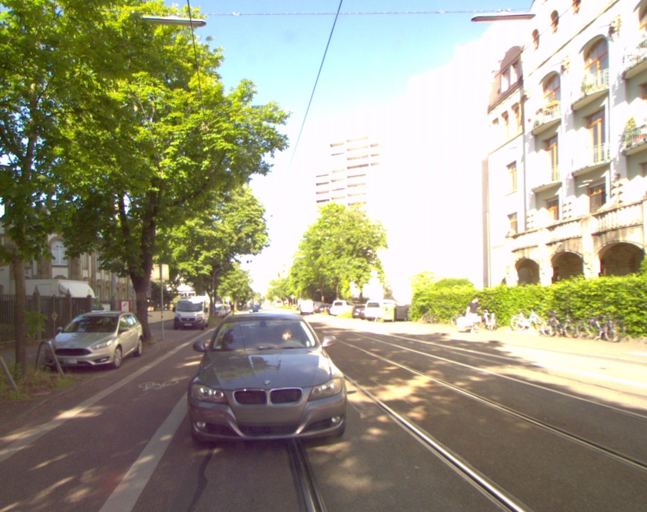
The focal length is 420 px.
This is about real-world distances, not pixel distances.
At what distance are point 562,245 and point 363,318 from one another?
66.8 feet

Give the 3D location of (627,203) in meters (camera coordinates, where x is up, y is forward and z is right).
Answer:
(2.18, 21.76, 13.45)

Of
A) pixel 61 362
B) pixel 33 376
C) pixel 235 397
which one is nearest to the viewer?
pixel 235 397

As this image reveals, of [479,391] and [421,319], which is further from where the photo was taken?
[421,319]

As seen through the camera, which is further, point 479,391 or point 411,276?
point 411,276

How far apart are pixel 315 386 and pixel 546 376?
7108 millimetres

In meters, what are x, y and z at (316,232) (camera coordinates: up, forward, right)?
(2.94, 58.95, -1.50)

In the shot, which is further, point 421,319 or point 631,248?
point 421,319

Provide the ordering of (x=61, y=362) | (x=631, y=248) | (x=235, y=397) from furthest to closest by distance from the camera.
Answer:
(x=631, y=248) > (x=61, y=362) > (x=235, y=397)

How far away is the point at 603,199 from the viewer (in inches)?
929

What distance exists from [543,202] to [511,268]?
4.23 metres

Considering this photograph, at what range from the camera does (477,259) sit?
39.2m

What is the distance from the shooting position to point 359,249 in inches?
1910

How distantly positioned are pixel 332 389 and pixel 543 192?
2675 centimetres

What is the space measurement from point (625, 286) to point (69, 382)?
16006 mm

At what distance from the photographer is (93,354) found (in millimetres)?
9444

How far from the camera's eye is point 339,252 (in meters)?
49.1

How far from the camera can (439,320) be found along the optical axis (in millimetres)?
27232

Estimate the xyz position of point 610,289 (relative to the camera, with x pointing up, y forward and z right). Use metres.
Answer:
(-1.18, 15.04, 9.03)

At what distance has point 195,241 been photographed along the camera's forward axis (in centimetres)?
3284

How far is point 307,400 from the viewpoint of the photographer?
412 cm

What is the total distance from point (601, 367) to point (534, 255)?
15.5 metres

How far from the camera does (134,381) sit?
9.05 meters
